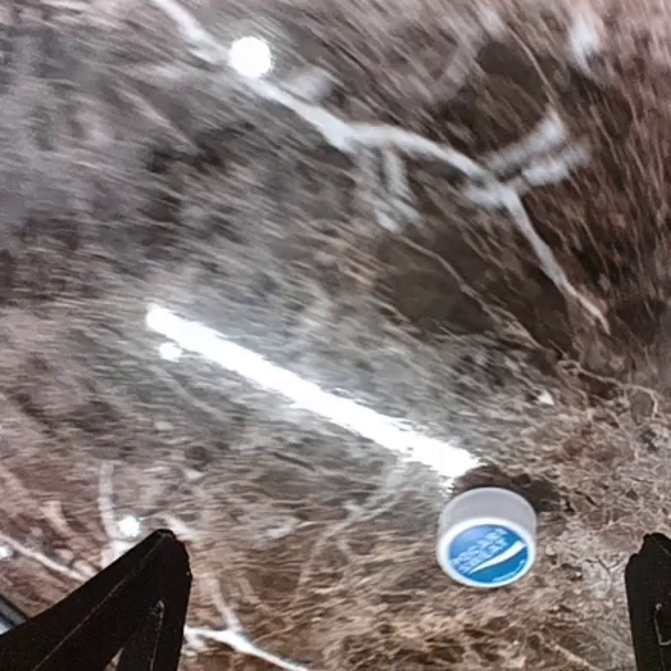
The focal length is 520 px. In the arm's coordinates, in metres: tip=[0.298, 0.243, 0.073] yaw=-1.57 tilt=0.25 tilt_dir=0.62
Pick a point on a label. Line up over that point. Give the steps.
Label: pixel (489, 555)
Going straight down, the gripper lands at: (441, 433)
Gap right in the picture ≈ 0.017 m
Gap up in the picture ≈ -0.034 m
Picture right, in the arm's axes = (cos(yaw), sin(yaw)) = (cos(-1.57), sin(-1.57)) = (0.001, -1.000)
Picture up, in the arm's axes = (-sin(yaw), cos(yaw)) = (1.000, 0.001)
Move = gap right · picture right + gap up · picture up = 0.017 · (0.001, -1.000) + (-0.034) · (1.000, 0.001) = (-0.034, -0.017) m
Target = tip + move = (0.298, 0.243) + (-0.034, -0.017) = (0.264, 0.226) m
Distance to move = √((-0.034)² + (-0.017)²) = 0.038 m
Lined up before the move (within 0.02 m)? 0.038 ≥ 0.02, so no
